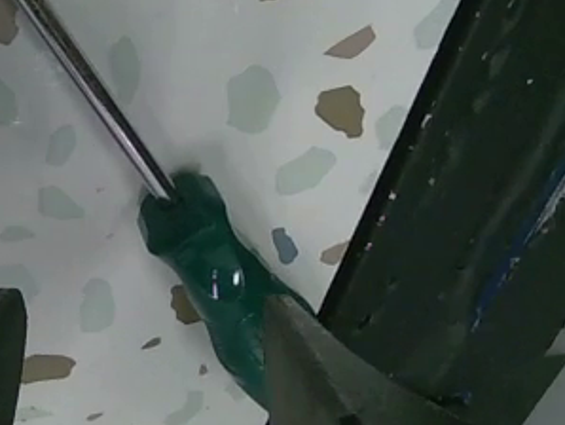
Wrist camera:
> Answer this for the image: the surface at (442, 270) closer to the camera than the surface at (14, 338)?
No.
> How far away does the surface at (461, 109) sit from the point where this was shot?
Close to 215 millimetres.
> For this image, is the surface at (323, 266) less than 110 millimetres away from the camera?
No.
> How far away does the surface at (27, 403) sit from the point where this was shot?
I'd estimate 218 millimetres.
